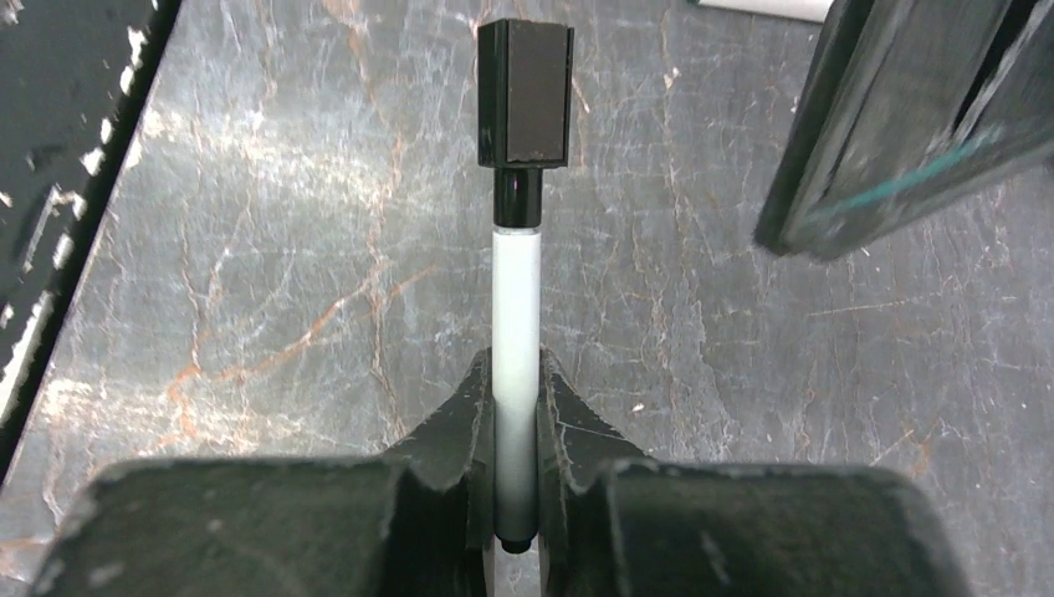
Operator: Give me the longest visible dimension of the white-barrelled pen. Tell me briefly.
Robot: About 6.3 centimetres, I think.
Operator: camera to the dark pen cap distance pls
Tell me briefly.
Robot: Depth: 8.8 centimetres.
